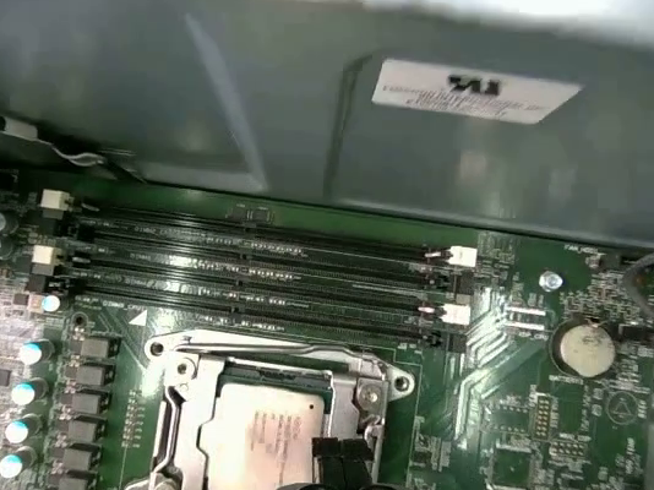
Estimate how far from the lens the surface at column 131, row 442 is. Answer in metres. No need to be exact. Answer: 0.18 m
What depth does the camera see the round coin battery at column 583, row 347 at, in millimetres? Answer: 183 mm
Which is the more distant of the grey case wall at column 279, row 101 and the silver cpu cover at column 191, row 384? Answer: The silver cpu cover
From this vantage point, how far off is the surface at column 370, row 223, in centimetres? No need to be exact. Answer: 19 cm
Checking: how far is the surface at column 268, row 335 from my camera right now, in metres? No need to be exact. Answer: 0.18 m
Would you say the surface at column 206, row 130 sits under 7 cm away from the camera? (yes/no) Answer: No
